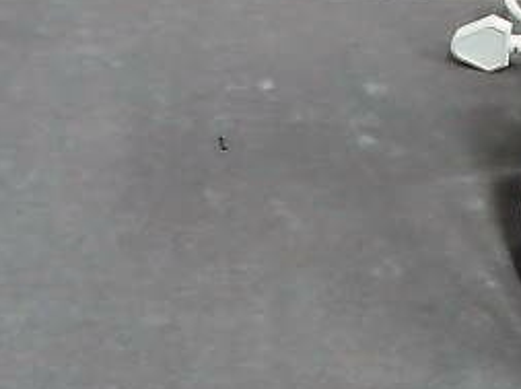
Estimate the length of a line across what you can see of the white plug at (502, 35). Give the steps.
True size ~ 3.1 cm
Edge pixels: (496, 15), (510, 62)
Apparent size = sqrt((510 - 496)**2 + (62 - 15)**2) = 49 px
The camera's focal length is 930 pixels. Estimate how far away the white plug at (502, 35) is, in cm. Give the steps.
Depth = focal length * true size / apparent size = 930 * 3.1 / 49 = 58.8 cm
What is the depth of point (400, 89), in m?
0.561
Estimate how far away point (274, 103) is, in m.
0.528
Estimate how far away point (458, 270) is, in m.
0.395
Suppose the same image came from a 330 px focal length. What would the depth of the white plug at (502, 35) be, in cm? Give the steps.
Depth = focal length * true size / apparent size = 330 * 3.1 / 49 = 20.9 cm
